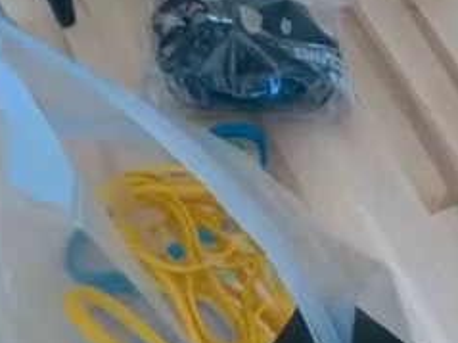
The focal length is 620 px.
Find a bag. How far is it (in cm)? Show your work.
Position in the image: (246, 0)
Opposite edges: (149, 22), (338, 34)
Apparent size = sqrt((338 - 149)^2 + (34 - 22)^2) = 189 px
Physical size ≈ 13.1 cm
Distance = focal length * physical size / apparent size = 620 * 13.1 / 189 = 43.0 cm
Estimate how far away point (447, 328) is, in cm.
38.7
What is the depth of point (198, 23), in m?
0.40
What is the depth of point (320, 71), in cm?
40.6
